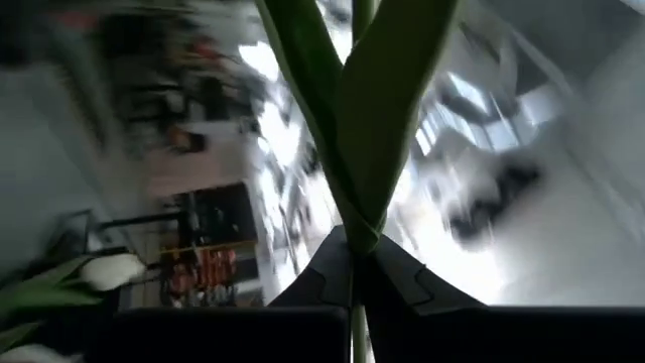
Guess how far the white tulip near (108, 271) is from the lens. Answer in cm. 32.1 centimetres
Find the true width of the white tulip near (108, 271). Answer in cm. 3.2 centimetres
